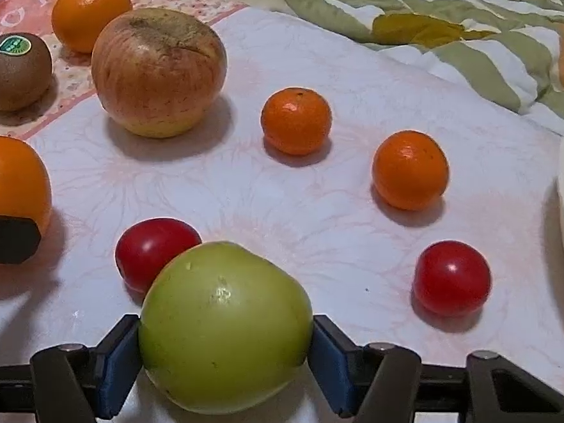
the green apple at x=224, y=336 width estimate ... 0.046 meters
